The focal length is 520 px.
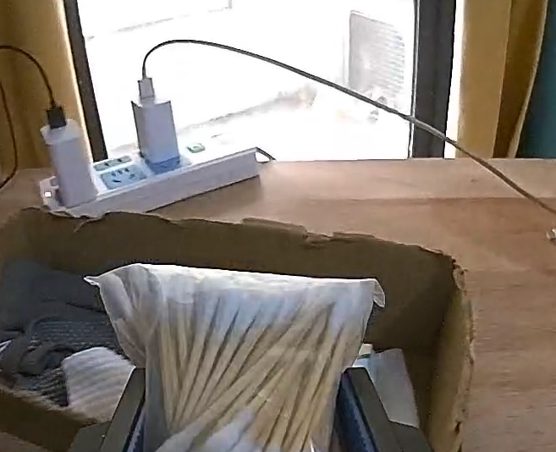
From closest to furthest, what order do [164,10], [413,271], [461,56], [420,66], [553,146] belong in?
[413,271] < [461,56] < [553,146] < [420,66] < [164,10]

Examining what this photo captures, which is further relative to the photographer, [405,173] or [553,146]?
[553,146]

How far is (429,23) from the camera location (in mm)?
1143

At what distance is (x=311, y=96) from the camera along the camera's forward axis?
7.189ft

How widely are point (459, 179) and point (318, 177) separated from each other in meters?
0.126

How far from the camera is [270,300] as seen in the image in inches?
4.54

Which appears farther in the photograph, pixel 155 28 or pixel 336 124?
pixel 336 124

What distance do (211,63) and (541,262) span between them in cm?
194.6

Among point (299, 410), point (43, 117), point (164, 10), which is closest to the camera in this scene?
point (299, 410)

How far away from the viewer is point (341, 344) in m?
0.114

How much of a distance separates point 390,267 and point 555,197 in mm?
245

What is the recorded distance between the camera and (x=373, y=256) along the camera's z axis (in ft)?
0.837

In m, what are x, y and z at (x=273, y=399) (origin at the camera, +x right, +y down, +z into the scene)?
(-0.001, 0.035, 0.101)

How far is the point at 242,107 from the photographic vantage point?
2.212 metres

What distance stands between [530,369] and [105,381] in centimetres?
22.4

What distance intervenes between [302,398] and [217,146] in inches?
14.96

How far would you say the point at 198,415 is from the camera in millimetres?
98

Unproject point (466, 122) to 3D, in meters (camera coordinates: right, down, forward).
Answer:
(0.367, -0.202, 0.955)

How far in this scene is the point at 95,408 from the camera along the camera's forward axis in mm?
203

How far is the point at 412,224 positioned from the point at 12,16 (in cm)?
47.0

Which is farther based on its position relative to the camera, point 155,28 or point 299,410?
point 155,28

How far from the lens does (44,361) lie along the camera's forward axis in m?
0.248

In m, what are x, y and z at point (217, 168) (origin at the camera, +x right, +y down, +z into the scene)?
(-0.052, -0.049, 0.444)
